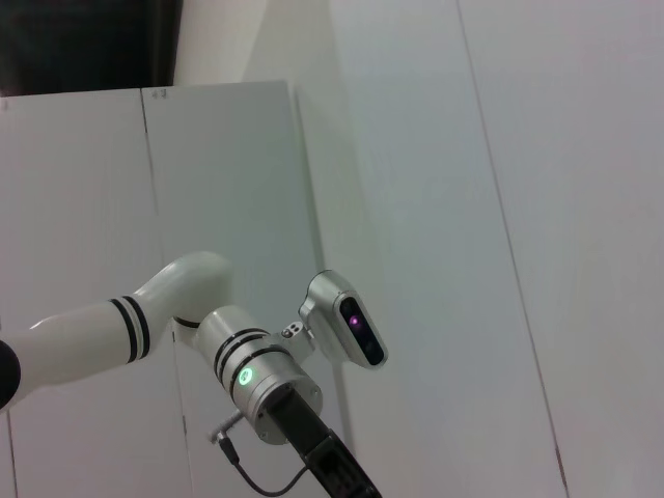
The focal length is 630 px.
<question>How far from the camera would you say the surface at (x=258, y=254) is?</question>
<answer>1.5 m</answer>
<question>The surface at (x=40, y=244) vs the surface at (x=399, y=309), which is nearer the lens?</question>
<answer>the surface at (x=399, y=309)</answer>
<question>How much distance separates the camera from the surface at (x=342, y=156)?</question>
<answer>1.3 m</answer>
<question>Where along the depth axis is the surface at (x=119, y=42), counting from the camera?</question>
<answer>3.6 m</answer>
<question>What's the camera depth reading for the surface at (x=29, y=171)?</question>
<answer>1.4 m</answer>
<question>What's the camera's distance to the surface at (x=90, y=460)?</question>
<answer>1.4 m</answer>
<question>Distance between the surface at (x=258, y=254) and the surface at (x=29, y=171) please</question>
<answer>0.5 m</answer>
